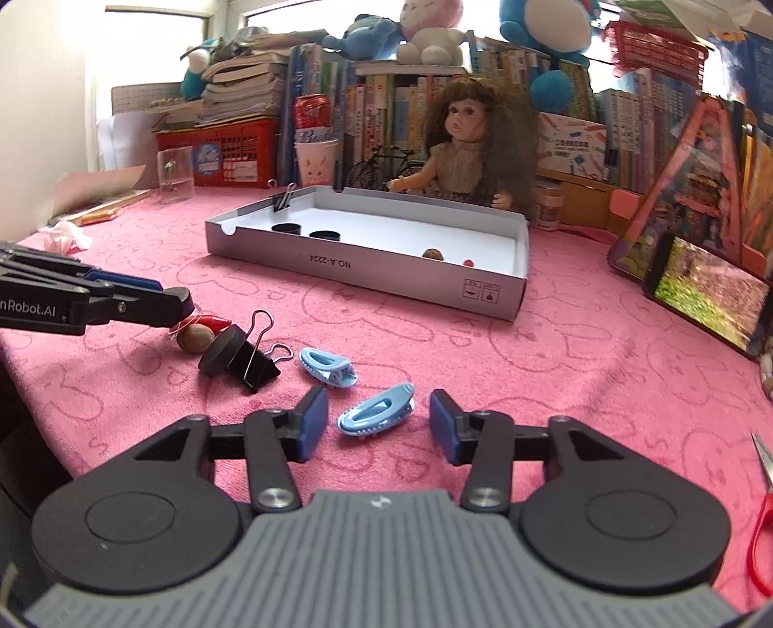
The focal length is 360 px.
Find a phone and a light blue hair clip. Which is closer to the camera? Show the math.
Phone: at (691, 280), depth ≈ 27.4 cm
Light blue hair clip: at (385, 410), depth ≈ 16.0 cm
Compare the depths: 16.0 < 27.4
Answer: light blue hair clip
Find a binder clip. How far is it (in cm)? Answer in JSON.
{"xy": [232, 354], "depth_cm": 17.5}
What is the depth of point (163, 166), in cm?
55.0
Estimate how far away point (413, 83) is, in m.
0.570
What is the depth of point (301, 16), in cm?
71.8
